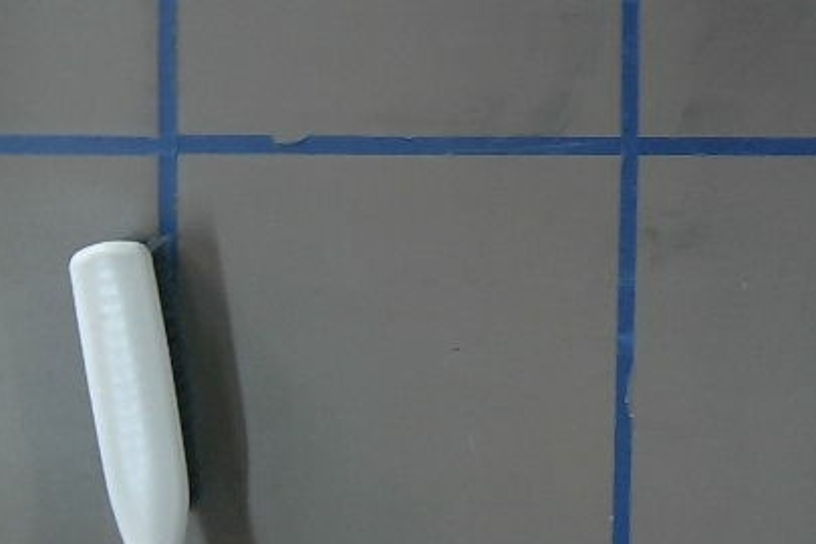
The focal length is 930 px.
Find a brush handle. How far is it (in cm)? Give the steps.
Position in the image: (113, 281)
Edges: (103, 465), (183, 452)
Size in the image = sqrt((183 - 103)^2 + (465 - 452)^2) = 81 px
Physical size: about 3.7 cm
Distance = focal length * physical size / size in the image = 930 * 3.7 / 81 = 42.5 cm
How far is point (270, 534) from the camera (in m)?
0.498
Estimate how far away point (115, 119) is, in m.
0.481
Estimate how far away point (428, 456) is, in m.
0.502
